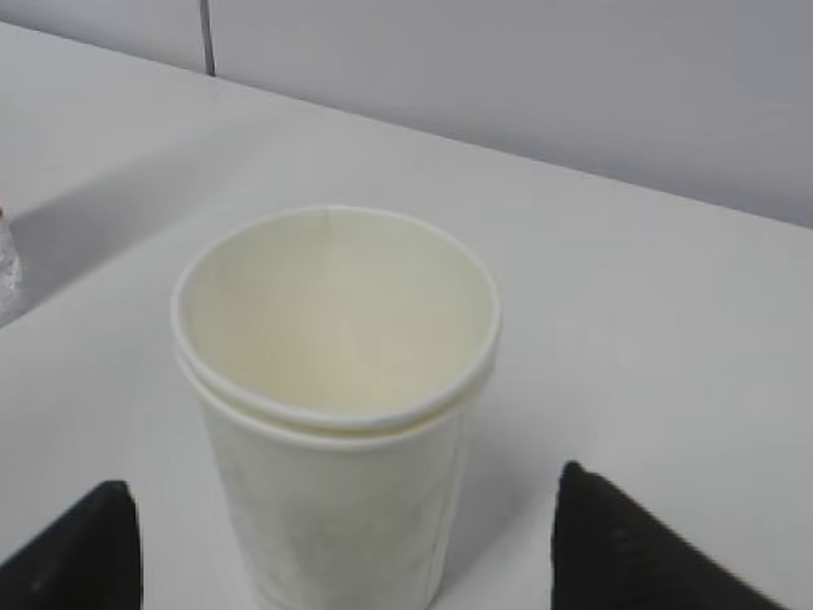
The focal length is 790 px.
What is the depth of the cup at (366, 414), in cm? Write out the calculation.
True size ≈ 10.6 cm
Opposite edges: (300, 211), (429, 605)
Apparent size = sqrt((429 - 300)^2 + (605 - 211)^2) = 415 px
Depth = focal length * true size / apparent size = 790 * 10.6 / 415 = 20.2 cm
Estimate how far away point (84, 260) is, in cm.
34.6
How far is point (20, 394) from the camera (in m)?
0.275
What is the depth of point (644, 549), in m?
0.094
